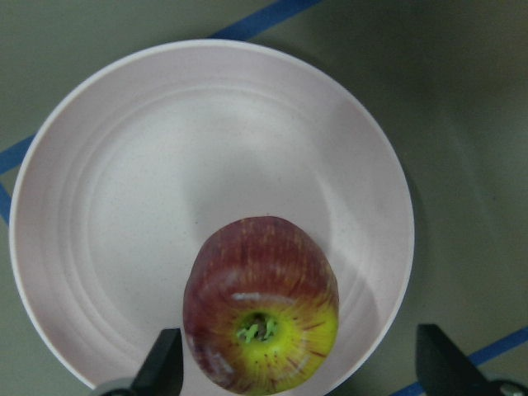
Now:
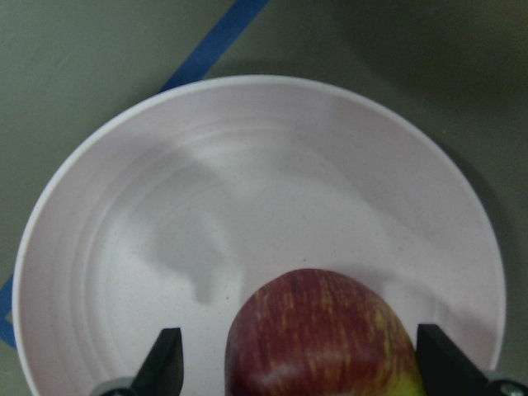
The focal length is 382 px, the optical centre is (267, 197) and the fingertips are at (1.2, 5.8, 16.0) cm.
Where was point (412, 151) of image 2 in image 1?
[377, 156]
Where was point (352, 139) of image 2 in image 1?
[337, 132]
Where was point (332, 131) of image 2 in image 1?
[326, 120]
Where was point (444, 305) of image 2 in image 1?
[360, 284]
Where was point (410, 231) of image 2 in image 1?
[355, 219]
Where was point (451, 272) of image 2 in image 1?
[374, 259]
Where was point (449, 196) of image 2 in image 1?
[392, 200]
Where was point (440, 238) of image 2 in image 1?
[375, 231]
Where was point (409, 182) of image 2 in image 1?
[367, 180]
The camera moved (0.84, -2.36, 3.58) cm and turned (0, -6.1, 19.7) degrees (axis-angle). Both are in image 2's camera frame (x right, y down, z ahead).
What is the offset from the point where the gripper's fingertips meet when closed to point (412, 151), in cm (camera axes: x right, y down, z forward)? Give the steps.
Match in image 1: (377, 156)
Lens distortion: small
With the camera's turn undone = (377, 156) rotated by (0, 6.1, -19.7) degrees = (400, 112)
Shift in y = 112 - 151 = -39 px
Pixels from centre = 112 - 197 = -85 px
Depth = (focal length * move down - pixels from centre * move ahead) / shift = (382 * (-2.36) - (-85) * 3.58) / (-39) = (-901.52 - (-304.3)) / (-39) = -597.22 / (-39) = 15.3 cm
Right of the camera = (x - centre x) * depth / focal length = (412 - 267) * 15.3 / 382 = 5.8 cm
Down from the camera = (y - centre y) * depth / focal length = (151 - 197) * 15.3 / 382 = -1.8 cm
From the fingertips = (right, down, depth) - fingertips = (5.8, -1.8, 15.3) - (1.2, 5.8, 16.0) = (4.6, -7.6, -0.7) cm
Between the fingers? no
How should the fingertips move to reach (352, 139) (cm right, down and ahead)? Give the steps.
Match in image 1: (337, 132)
Lens distortion: small
With the camera's turn undone = (337, 132) rotated by (0, 6.1, -19.7) degrees = (352, 103)
Shift in y = 103 - 139 = -36 px
Pixels from centre = 103 - 197 = -94 px
Depth = (focal length * move down - pixels from centre * move ahead) / shift = (382 * (-2.36) - (-94) * 3.58) / (-36) = (-901.52 - (-336.52)) / (-36) = -565 / (-36) = 15.7 cm
Right of the camera = (x - centre x) * depth / focal length = (352 - 267) * 15.7 / 382 = 3.5 cm
Down from the camera = (y - centre y) * depth / focal length = (139 - 197) * 15.7 / 382 = -2.4 cm
From the fingertips = (right, down, depth) - fingertips = (3.5, -2.4, 15.7) - (1.2, 5.8, 16.0) = (2.3, -8.2, -0.3) cm
Between the fingers? no
